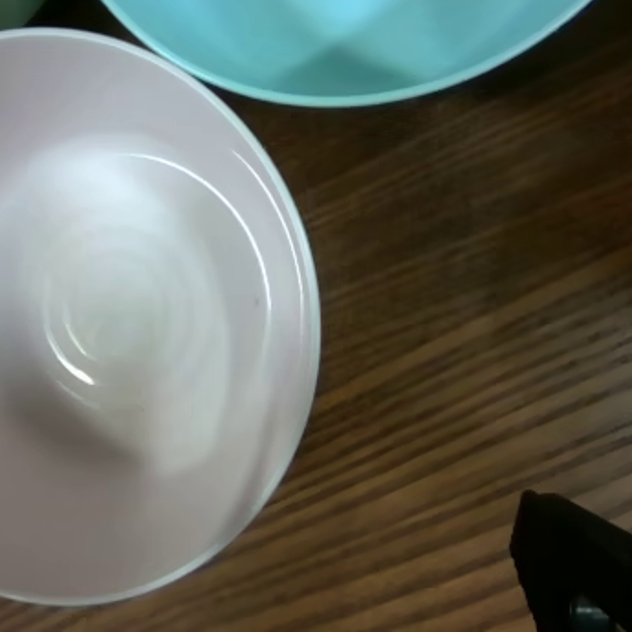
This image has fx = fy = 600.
If the gripper wants to steer clear of the white bowl seen at (x=55, y=294), which way should it move laterally?
Answer:
right
Direction check: does moving the white bowl seen at (x=55, y=294) to the pale blue bowl seen at (x=328, y=39) mean going left or right in the image?
Answer:
right
In the image, is the pale blue bowl seen at (x=328, y=39) down or up with respect to the white bowl seen at (x=55, y=294)?
Answer:
up
In the direction the gripper is pointing, would moving 60 mm take the fingertips beyond the white bowl seen at (x=55, y=294)?
Answer:
no
